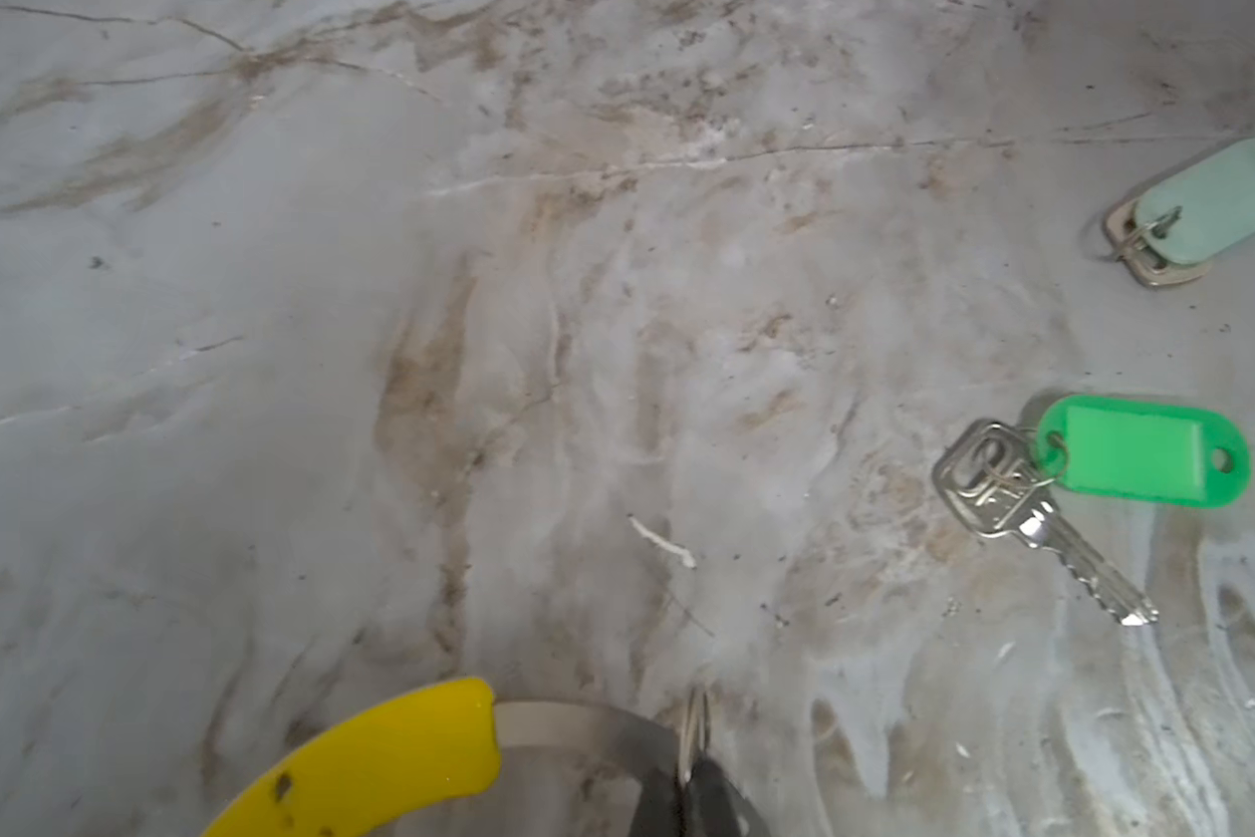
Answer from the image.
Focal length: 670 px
**Does a 9.4 millimetres opening suffice to grasp the green tag seen at column 1118, row 447 across its width?**
No

**Depth of the green tag seen at column 1118, row 447 from the viewer? Use mm.**
157 millimetres

**real length of the green tag seen at column 1118, row 447? Use mm.**
50 millimetres

